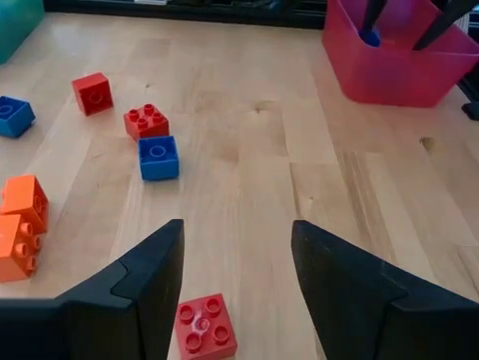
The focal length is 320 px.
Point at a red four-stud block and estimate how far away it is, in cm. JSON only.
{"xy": [146, 121], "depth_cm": 29.6}
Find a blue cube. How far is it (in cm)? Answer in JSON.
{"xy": [158, 157], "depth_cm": 26.9}
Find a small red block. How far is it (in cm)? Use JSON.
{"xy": [206, 325], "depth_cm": 18.3}
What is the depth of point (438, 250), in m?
0.24
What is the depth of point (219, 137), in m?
0.32
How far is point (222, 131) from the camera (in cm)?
32.7
